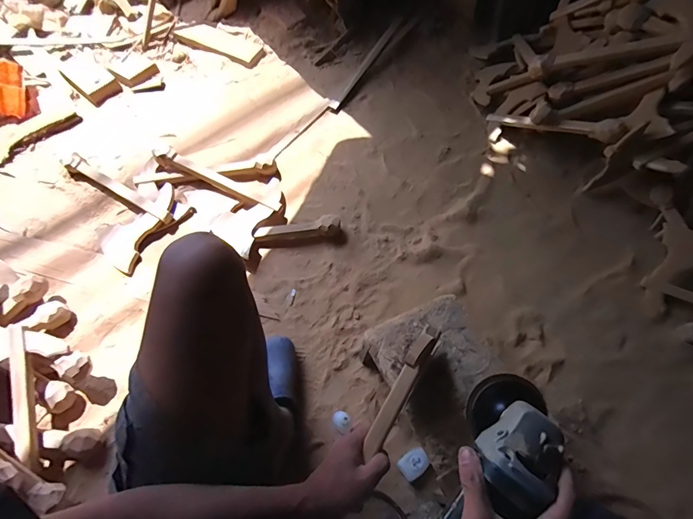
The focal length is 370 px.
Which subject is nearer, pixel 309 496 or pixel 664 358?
pixel 309 496

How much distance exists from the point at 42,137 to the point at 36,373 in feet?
2.284

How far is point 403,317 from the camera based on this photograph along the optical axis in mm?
724

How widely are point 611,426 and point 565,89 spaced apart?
33.70 inches

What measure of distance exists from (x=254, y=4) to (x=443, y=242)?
3.663 feet

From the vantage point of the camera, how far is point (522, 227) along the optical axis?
1.013 m

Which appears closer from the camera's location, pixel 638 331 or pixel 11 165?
pixel 638 331

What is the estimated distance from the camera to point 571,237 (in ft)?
3.303

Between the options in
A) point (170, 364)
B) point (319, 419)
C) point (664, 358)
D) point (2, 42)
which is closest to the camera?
point (170, 364)

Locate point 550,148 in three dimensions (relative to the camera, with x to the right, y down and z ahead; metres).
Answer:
(0.623, -0.340, 1.134)

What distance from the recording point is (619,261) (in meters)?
0.991

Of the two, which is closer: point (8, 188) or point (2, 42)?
point (8, 188)

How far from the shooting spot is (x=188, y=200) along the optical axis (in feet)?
3.239

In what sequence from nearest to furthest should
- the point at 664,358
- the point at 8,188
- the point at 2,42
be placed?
the point at 664,358 → the point at 8,188 → the point at 2,42

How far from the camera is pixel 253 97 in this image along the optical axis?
117.3 centimetres

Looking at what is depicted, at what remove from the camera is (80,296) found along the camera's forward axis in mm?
866

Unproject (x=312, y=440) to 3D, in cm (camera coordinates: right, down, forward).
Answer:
(-6.9, 36.8, 75.2)

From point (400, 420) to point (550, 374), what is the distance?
0.367 metres

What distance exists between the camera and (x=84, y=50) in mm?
1223

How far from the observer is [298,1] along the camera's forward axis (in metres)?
1.340

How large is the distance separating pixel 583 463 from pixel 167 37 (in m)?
1.688

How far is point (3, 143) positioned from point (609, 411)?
1646 millimetres

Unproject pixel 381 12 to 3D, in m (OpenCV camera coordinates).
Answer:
(0.116, -0.815, 1.222)
